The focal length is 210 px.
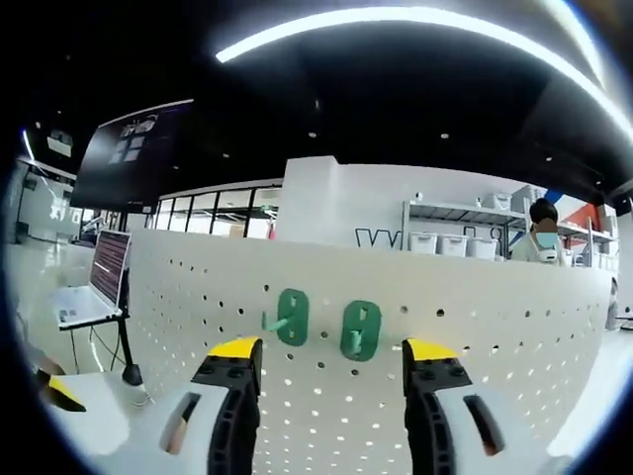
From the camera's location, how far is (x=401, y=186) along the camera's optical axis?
2555 millimetres

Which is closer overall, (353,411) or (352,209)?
(353,411)

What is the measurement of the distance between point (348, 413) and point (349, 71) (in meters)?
2.289

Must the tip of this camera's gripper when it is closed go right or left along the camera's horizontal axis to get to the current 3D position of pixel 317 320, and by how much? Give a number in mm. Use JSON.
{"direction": "left", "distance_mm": 19}

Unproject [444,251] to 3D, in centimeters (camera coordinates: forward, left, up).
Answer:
(182.5, -112.8, -8.3)

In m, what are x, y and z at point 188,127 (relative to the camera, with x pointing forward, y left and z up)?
(2.204, 2.063, 1.708)

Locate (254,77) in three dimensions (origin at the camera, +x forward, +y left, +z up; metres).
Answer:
(1.605, 0.791, 1.767)

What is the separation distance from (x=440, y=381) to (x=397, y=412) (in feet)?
0.288

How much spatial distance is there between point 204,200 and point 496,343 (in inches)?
205.94

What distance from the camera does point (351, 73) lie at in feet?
5.068

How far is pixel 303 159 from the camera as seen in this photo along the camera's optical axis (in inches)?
113.49

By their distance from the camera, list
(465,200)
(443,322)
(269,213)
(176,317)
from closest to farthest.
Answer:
(443,322) < (176,317) < (465,200) < (269,213)

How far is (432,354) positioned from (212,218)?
4819 mm

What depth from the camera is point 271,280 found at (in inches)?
6.17

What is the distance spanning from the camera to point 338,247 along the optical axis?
0.473ft

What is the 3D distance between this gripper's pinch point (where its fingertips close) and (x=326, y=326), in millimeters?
18

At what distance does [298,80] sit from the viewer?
5.511 feet

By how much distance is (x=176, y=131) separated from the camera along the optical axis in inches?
15.55

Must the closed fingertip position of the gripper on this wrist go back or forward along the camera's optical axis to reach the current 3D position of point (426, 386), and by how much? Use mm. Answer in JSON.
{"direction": "back", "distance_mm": 64}

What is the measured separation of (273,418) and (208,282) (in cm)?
14.9

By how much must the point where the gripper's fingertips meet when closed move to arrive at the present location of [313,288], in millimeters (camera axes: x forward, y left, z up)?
(19, 23, 23)

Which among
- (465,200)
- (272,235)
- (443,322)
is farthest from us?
(272,235)

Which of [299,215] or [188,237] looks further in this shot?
[299,215]

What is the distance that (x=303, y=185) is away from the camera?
2804 millimetres

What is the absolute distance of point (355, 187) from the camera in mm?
2762

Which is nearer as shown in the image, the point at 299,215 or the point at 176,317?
the point at 176,317

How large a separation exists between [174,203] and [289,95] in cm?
477.5
